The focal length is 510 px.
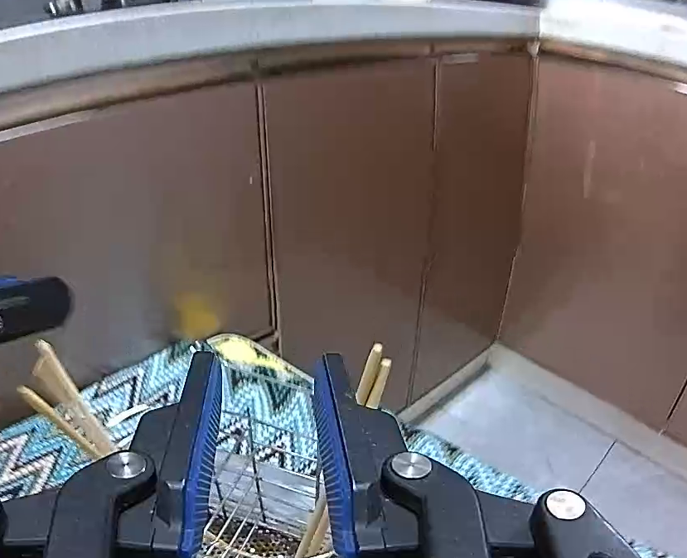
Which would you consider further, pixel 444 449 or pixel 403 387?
pixel 403 387

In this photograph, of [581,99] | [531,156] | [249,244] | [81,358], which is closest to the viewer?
[81,358]

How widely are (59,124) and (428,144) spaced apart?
49.9 cm

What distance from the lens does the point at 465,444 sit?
1024 millimetres

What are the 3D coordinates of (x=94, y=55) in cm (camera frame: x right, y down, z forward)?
(-19.8, -18.0, 34.7)

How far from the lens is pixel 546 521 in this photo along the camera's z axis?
6.9 cm

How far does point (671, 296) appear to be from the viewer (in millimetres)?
792

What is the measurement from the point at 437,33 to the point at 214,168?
364 mm

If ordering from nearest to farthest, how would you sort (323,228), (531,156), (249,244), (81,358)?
(81,358), (249,244), (323,228), (531,156)

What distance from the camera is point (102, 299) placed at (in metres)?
0.451

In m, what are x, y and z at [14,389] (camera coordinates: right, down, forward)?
(-0.314, 0.116, 0.415)

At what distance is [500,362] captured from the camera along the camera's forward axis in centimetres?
116.1

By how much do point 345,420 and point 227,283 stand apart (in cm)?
47.4

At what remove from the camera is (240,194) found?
0.517 metres

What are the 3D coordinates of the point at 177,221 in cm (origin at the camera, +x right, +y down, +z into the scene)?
(-16.1, -5.5, 47.7)

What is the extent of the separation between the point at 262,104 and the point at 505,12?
0.480 metres

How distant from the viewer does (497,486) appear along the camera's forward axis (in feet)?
1.249

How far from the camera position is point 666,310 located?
0.807 metres

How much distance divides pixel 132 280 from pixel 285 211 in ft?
0.624

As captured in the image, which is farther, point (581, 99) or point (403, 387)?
point (403, 387)

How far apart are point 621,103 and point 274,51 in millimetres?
621

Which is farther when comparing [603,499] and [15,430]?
[603,499]

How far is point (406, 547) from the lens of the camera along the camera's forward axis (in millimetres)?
69
